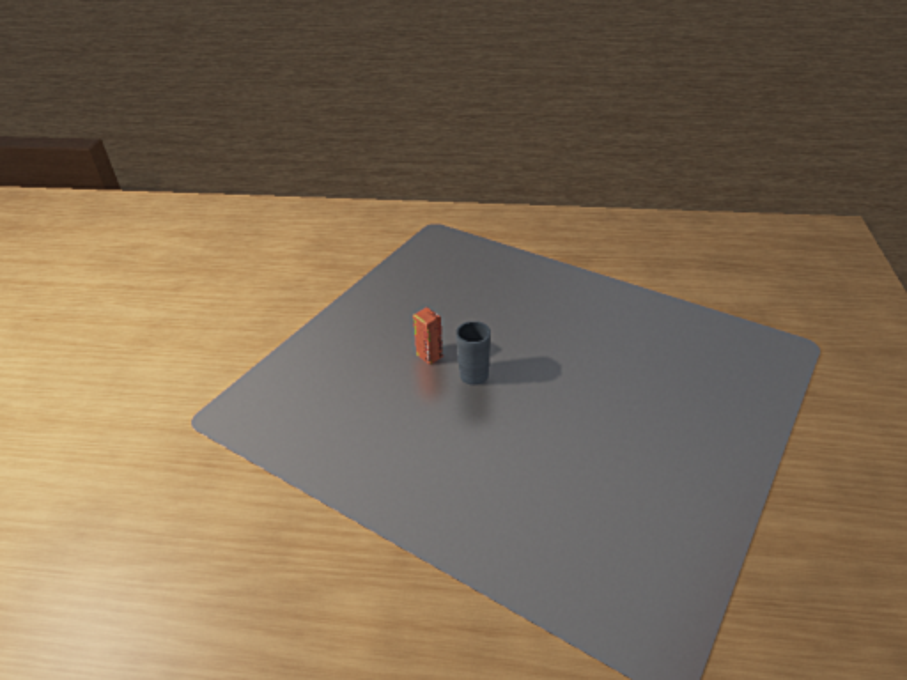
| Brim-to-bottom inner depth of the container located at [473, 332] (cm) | 5.0 |
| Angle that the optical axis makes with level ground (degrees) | 41 |
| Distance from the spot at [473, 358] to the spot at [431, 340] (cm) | 5.1 |
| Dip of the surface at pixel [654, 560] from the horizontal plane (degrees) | 0 |
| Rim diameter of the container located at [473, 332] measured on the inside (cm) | 2.7 |
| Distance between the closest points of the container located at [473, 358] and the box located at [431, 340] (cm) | 2.4 |
